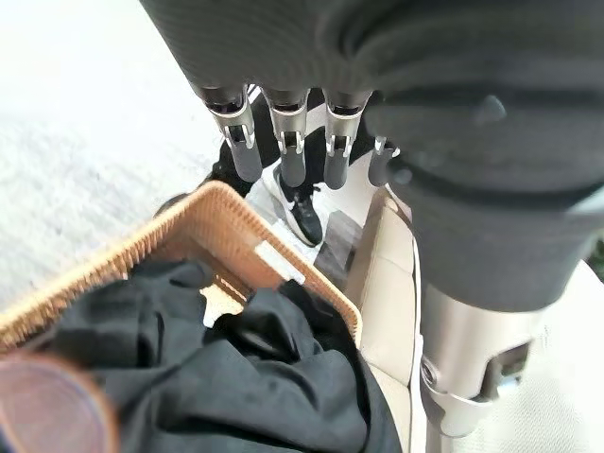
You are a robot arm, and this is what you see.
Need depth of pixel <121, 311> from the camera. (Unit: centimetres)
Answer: 21.6 cm
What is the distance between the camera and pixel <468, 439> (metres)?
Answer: 0.278 m
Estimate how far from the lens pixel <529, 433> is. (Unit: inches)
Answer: 10.1 in
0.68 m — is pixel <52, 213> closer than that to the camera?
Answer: Yes
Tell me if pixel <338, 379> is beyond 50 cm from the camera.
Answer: No
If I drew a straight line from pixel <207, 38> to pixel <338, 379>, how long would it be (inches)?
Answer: 10.5 in
